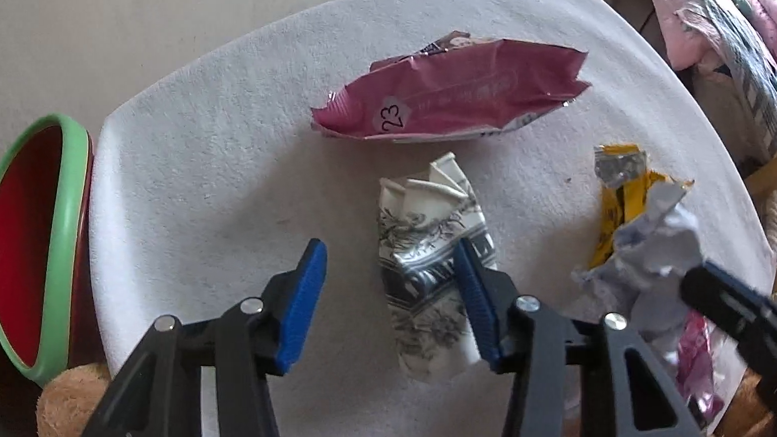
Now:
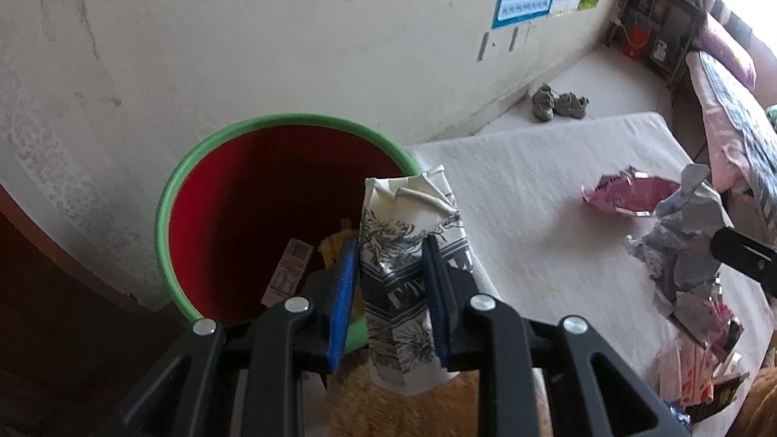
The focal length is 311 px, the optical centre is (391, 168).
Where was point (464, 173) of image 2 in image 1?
[148, 129]
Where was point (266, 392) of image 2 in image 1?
on the gripper
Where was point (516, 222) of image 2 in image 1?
[191, 191]
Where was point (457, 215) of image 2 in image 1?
moved
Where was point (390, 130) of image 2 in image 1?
hidden
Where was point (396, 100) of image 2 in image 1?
[210, 33]
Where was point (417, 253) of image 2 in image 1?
moved
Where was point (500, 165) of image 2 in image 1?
[198, 97]
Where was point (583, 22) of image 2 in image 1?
out of view
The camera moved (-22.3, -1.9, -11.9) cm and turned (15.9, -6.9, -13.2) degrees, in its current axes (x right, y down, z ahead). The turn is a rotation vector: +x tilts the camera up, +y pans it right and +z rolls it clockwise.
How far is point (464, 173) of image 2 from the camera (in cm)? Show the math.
Match in image 1: (148, 129)
Lens distortion: too large to triangulate
Depth by eye ≈ 31.6 cm
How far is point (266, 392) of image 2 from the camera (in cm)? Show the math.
Match in image 1: it moves with the camera, so can't triangulate
Depth by eye ≈ 4.6 cm
